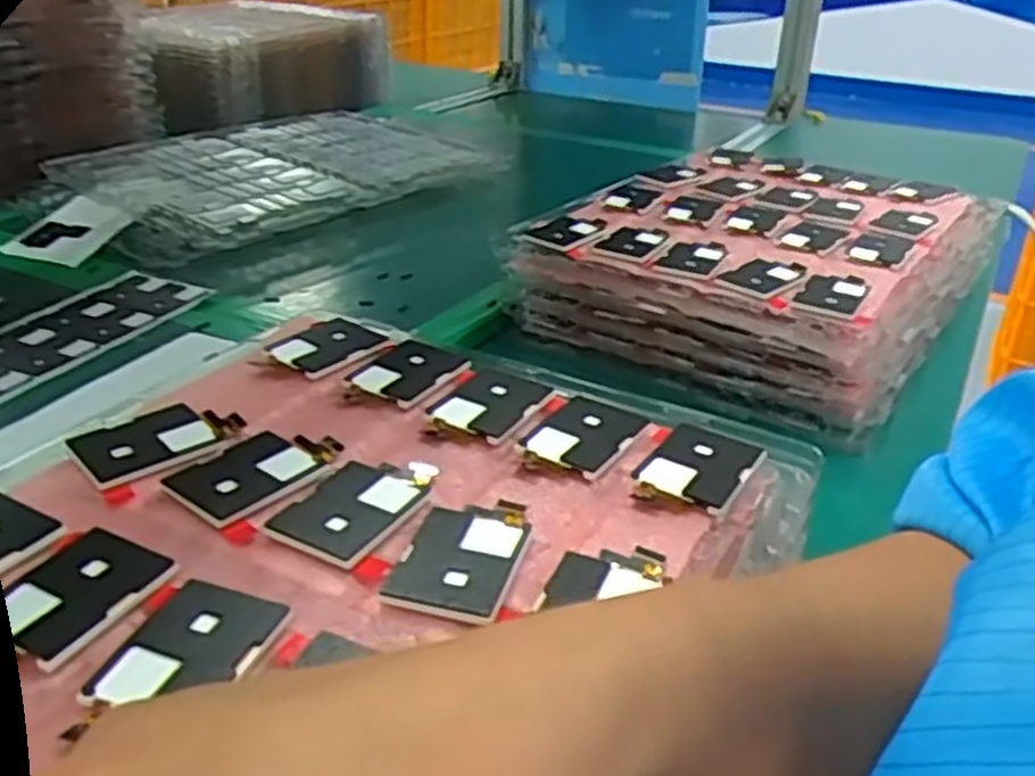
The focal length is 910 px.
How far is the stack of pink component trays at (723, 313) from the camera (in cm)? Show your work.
Edges: (511, 229), (935, 338)
True size ≈ 32.2 cm
Size in pixels = √((935 - 511)² + (338 - 229)²) = 438 px
Distance = focal length · true size / size in pixels = 910 · 32.2 / 438 = 66.9 cm
